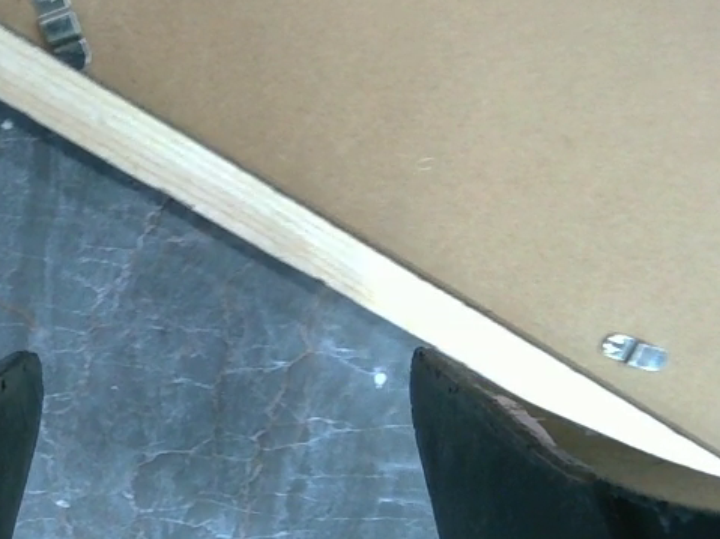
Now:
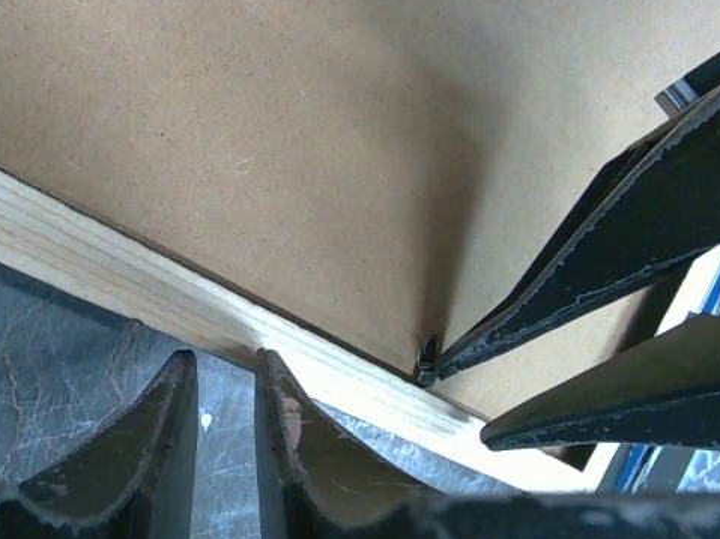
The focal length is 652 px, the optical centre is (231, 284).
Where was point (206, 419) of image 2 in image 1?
[380, 378]
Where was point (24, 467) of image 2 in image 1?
[229, 389]
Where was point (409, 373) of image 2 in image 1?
[586, 367]
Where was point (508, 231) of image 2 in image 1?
[717, 240]
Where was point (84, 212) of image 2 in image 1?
[288, 194]
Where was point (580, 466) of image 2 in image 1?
out of view
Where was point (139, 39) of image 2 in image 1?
[340, 62]
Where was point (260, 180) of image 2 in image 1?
[439, 176]
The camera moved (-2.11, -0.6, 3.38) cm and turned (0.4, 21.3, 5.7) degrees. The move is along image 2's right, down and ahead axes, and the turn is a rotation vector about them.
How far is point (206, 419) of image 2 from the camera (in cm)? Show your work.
Match in image 1: (380, 378)
Lens distortion: small
With the camera's turn undone = (380, 378) rotated by (-0.4, -21.3, -5.7) degrees = (144, 378)
Disparity in x = 144 − 206 = -62 px
Pixels from centre = 144 − 231 = -87 px
Depth = (focal length × move right − pixels from centre × move ahead) / disparity = (652 × (-2.11) − (-87) × 3.38) / (-62) = (-1375.72 − (-294.06)) / (-62) = -1081.66 / (-62) = 17.4 cm
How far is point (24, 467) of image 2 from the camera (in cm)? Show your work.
Match in image 1: (229, 389)
Lens distortion: small
With the camera's turn undone = (229, 389) rotated by (-0.4, -21.3, -5.7) degrees = (-13, 414)
Disparity in y = 414 − 467 = -53 px
Pixels from centre = 414 − 284 = 130 px
Depth = (focal length × move down − pixels from centre × move ahead) / disparity = (652 × (-0.6) − 130 × 3.38) / (-53) = (-391.2 − 439.4) / (-53) = -830.6 / (-53) = 15.7 cm
